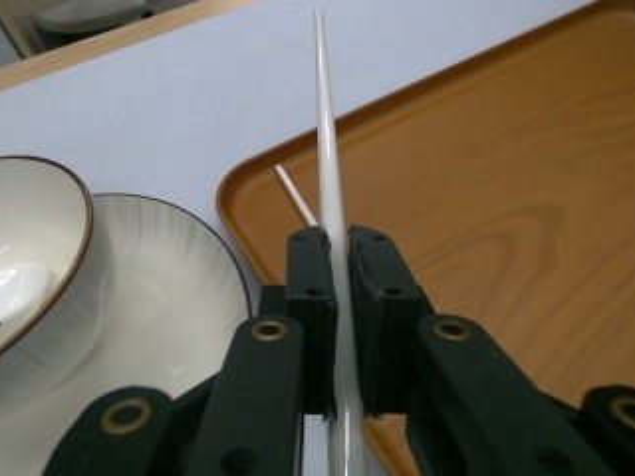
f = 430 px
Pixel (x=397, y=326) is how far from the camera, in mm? 77mm.
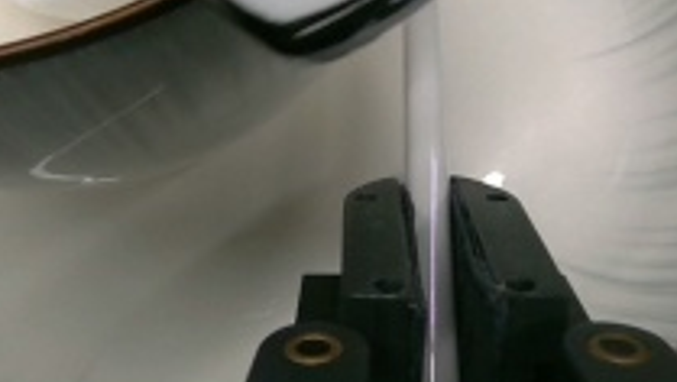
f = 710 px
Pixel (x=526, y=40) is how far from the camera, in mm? 147mm.
